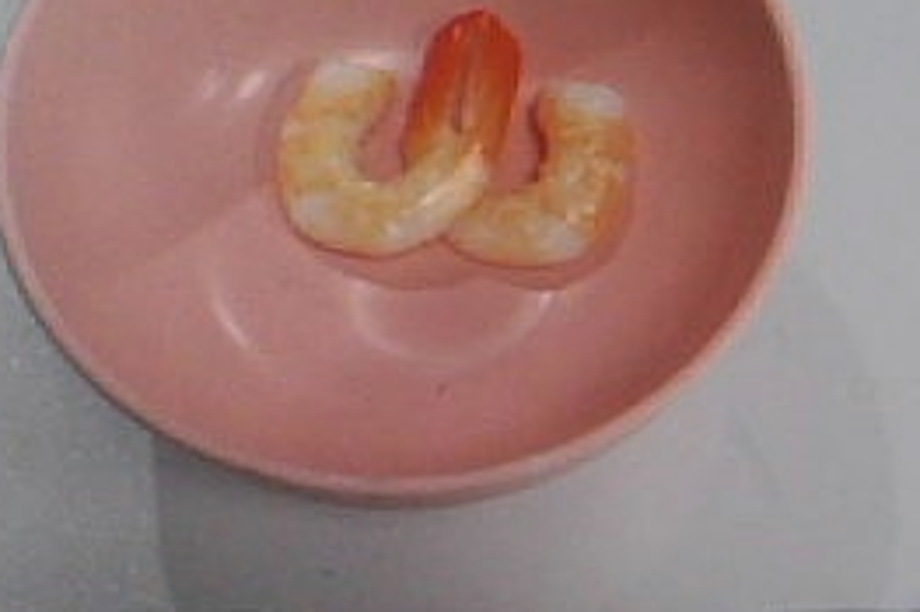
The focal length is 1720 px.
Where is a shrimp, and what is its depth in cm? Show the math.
Position in the image: (554, 218)
Endpoints: (506, 264), (619, 95)
Apparent span = √((619 - 506)² + (264 - 95)²) = 203 px
True span ≈ 4.0 cm
Distance = focal length · true span / apparent span = 1720 · 4.0 / 203 = 33.9 cm
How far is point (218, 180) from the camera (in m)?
0.330
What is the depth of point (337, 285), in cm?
32.7
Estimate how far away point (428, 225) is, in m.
0.327
